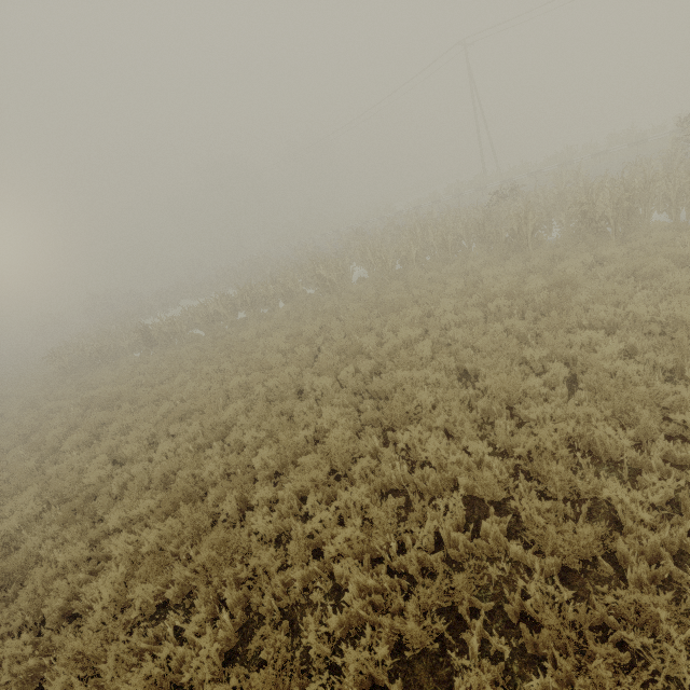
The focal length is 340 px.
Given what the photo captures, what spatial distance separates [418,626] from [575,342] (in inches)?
236

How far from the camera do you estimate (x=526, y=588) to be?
3867 millimetres

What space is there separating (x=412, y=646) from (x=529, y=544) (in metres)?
1.82

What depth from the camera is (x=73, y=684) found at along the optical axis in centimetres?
429

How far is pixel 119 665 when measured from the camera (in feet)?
14.2

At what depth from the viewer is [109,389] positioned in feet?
48.7

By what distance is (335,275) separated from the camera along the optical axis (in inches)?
658

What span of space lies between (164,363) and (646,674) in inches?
646

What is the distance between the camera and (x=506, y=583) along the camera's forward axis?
397 cm

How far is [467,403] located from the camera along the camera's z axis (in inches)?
254

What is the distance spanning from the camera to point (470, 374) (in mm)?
7699

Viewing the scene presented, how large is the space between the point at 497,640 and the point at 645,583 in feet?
4.88

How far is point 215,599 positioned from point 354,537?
2.25 m

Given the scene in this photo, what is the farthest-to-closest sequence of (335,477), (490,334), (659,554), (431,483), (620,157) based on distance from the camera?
(620,157) → (490,334) → (335,477) → (431,483) → (659,554)

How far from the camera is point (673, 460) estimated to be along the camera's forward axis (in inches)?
178

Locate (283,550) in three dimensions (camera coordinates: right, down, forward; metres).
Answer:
(-0.95, 3.15, 5.29)

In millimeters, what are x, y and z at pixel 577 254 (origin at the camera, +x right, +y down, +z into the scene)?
(7387, -2862, 10969)

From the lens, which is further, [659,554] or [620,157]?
[620,157]

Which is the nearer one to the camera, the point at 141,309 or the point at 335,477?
the point at 335,477

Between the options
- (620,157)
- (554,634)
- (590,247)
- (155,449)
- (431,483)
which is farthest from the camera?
(620,157)

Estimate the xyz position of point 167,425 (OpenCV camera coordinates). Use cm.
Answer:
(-516, 234, 1004)
